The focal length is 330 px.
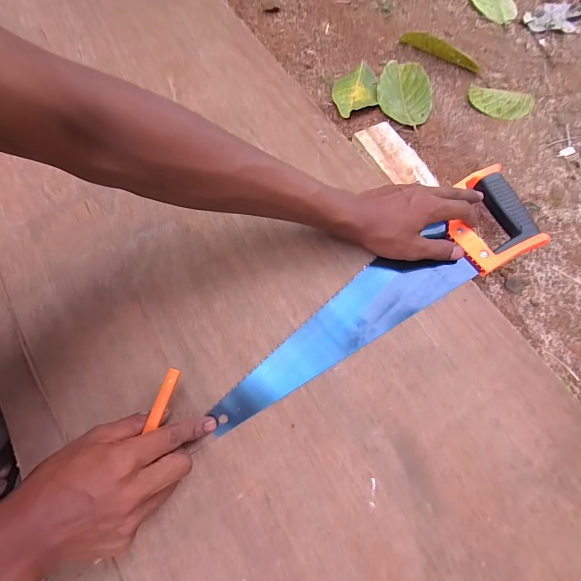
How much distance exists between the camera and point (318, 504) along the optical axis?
297 mm

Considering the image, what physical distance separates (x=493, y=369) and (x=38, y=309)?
496 mm

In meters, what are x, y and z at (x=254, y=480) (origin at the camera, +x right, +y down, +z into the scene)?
(-0.033, 0.174, 0.305)

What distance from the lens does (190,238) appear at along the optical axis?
0.394m

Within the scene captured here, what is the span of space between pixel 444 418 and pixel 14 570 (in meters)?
0.353

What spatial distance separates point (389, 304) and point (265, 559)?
262 millimetres

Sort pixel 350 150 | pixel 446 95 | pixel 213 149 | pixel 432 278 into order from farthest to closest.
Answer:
pixel 446 95, pixel 350 150, pixel 432 278, pixel 213 149

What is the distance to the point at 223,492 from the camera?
30.2 centimetres

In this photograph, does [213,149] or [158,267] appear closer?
[213,149]

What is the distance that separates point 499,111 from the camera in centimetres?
56.8

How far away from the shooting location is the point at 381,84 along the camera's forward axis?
1.907 ft

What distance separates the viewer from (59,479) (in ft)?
0.787

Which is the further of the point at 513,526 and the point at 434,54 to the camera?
the point at 434,54

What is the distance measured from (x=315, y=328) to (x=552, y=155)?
19.85 inches

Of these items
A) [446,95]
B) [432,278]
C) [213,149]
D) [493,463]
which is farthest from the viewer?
[446,95]

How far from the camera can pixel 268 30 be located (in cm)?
65.8

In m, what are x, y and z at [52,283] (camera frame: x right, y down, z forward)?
(-0.275, -0.008, 0.384)

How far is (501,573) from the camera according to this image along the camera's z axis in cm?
27.5

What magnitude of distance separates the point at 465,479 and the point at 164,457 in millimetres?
268

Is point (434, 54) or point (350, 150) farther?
point (434, 54)

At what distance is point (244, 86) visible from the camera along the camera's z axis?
0.493m

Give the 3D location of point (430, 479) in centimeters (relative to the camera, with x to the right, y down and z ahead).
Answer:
(12.8, 17.2, 30.2)

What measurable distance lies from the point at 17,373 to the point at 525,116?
32.16 inches
